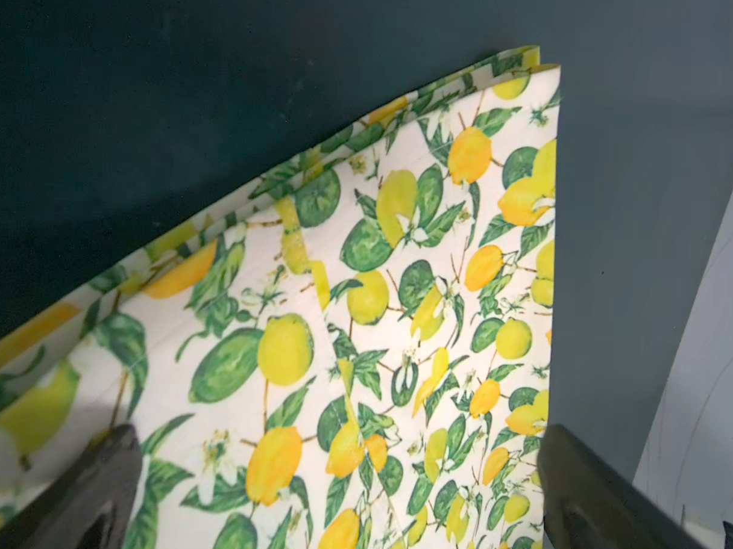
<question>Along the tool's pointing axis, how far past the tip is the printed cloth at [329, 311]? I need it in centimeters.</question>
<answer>around 4.6cm</answer>
